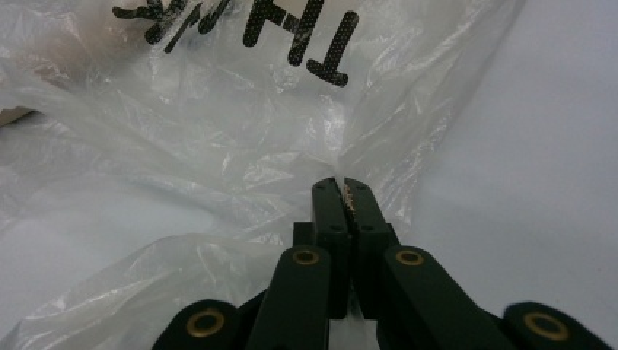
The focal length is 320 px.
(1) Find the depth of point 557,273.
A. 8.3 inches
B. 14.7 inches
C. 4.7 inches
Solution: C
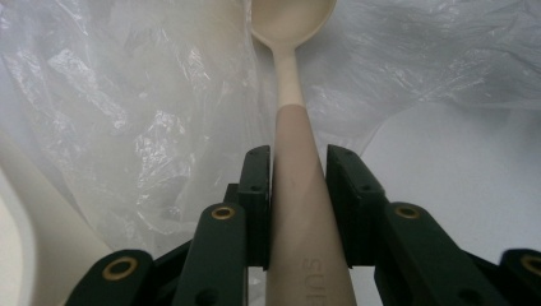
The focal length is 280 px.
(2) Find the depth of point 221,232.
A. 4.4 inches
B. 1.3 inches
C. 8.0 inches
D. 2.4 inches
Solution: D
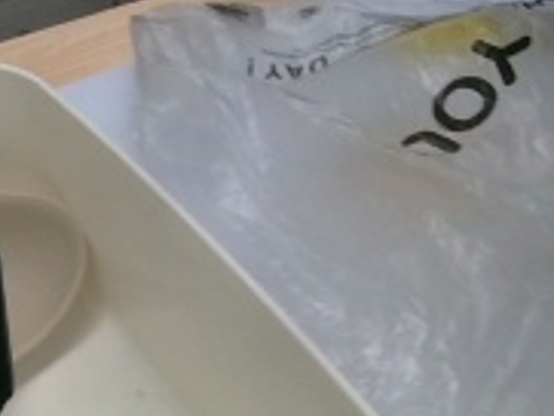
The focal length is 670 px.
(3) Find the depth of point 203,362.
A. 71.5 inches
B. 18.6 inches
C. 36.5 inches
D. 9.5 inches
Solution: D
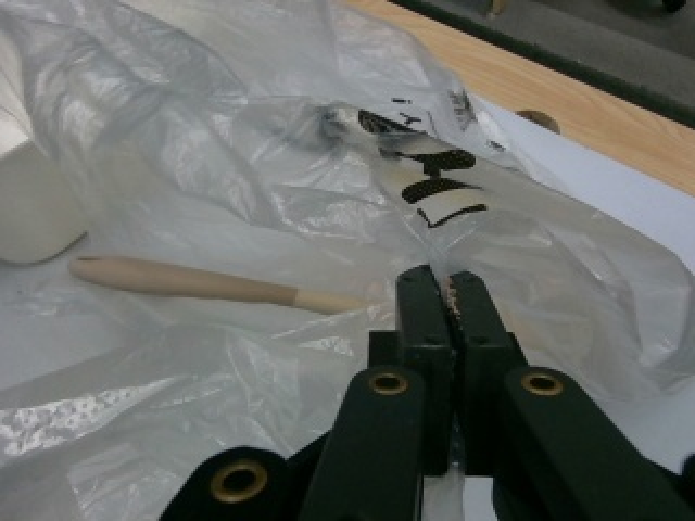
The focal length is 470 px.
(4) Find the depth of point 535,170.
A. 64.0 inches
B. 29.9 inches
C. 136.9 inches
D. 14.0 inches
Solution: D
